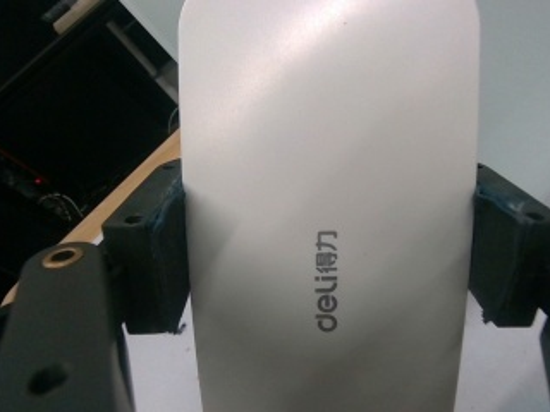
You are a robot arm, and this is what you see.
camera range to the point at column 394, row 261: 9 cm
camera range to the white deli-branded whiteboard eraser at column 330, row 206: 9 cm
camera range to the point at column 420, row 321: 9 cm
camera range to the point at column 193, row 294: 10 cm
